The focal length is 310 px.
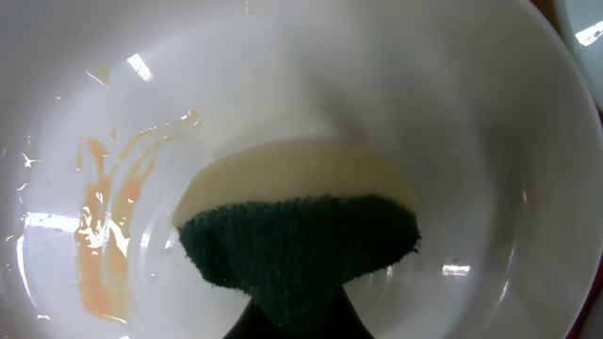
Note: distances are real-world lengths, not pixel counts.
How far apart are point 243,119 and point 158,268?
0.05 m

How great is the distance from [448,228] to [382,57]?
0.186 feet

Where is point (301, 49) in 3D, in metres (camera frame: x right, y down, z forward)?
(0.000, -0.031, 0.077)

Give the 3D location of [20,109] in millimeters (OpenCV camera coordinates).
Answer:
(-69, -15, 74)

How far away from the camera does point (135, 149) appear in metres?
0.08

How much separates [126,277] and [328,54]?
89 mm

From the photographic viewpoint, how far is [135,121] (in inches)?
3.16

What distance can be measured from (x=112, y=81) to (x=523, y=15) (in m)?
0.10

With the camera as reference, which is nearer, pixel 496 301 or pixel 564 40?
pixel 564 40

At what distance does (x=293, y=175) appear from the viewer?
8.6cm

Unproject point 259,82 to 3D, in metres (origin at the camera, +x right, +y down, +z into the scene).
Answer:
(-0.011, -0.023, 0.079)

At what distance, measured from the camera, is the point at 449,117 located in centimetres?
8.6

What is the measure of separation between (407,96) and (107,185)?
0.09 metres

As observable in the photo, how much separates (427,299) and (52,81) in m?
0.12

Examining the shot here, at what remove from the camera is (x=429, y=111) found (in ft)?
0.28

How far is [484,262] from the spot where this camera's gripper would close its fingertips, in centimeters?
6.0

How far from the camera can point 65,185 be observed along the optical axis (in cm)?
8.2

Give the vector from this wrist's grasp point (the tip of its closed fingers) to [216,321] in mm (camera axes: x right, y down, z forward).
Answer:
(-27, 16, 4)

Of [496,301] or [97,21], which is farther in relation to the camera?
[496,301]

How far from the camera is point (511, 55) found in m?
0.08

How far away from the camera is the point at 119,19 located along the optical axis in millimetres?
72

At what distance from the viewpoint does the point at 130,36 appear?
73mm

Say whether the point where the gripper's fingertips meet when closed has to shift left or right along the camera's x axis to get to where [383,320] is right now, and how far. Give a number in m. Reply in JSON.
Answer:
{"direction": "right", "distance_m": 0.029}

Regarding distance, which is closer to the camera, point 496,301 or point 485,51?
point 485,51
